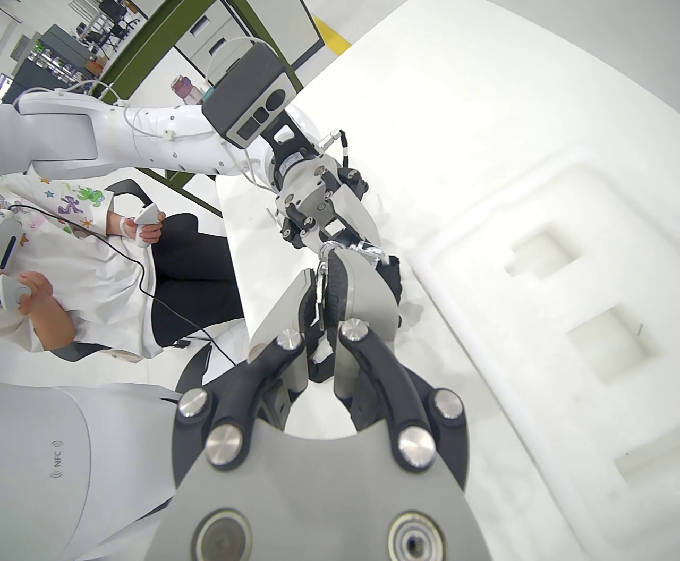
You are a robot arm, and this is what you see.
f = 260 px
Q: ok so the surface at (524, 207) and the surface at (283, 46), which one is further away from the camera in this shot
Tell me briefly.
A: The surface at (283, 46) is further away.
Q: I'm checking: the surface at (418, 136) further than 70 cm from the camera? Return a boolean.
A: false
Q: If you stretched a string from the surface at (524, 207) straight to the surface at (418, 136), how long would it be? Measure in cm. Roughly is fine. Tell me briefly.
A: I get 19 cm.
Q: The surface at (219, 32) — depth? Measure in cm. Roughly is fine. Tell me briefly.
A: The camera is 135 cm from the surface at (219, 32).
